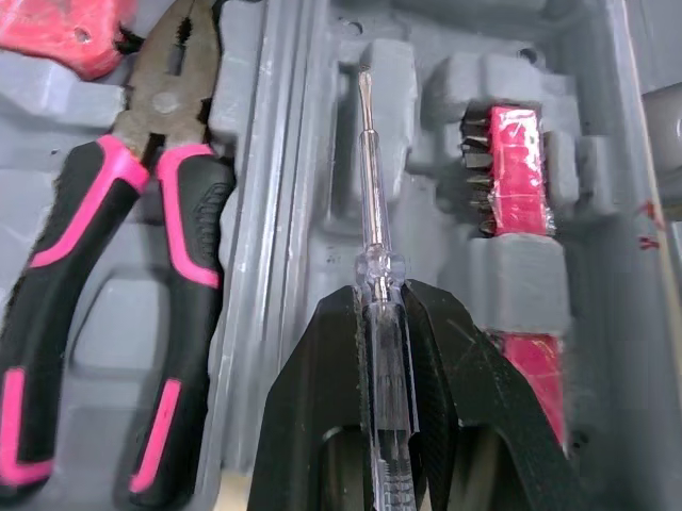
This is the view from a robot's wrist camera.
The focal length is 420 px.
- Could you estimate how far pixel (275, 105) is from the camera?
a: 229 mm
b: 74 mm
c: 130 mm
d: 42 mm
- c
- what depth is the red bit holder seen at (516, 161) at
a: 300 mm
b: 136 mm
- b
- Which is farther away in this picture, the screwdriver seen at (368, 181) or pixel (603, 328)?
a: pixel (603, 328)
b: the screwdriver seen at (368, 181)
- a
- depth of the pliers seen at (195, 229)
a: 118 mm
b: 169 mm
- a
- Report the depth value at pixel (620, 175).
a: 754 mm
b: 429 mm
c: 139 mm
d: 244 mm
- c
